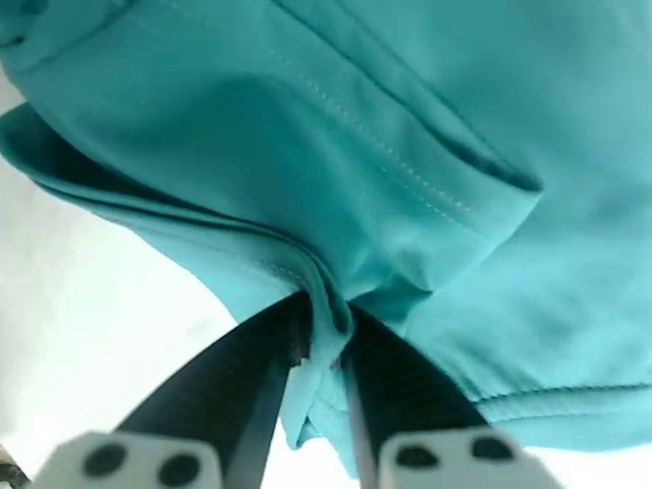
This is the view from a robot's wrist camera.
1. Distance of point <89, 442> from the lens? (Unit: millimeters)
74 mm or so.
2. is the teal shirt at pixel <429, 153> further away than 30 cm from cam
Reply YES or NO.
NO
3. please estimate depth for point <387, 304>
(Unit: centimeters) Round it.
It's 14 cm away.
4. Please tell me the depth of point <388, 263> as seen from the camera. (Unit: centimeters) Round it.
I'd estimate 14 cm.
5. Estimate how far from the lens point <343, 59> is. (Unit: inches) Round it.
Looks like 5 in.
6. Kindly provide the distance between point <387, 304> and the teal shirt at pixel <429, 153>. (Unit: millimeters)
About 47 mm.
